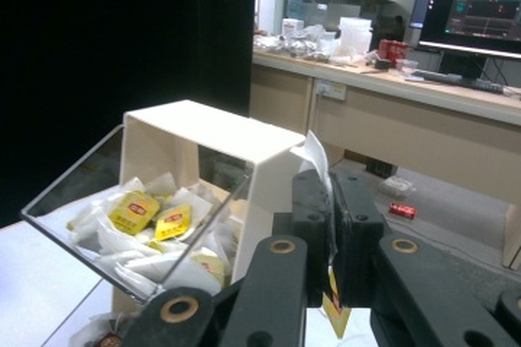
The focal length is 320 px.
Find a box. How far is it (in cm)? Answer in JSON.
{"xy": [226, 151], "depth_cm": 20.8}
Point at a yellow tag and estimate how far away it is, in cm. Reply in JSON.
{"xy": [136, 208], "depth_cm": 24.2}
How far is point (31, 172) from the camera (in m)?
1.001
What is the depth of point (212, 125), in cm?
24.6
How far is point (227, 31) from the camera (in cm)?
135.0
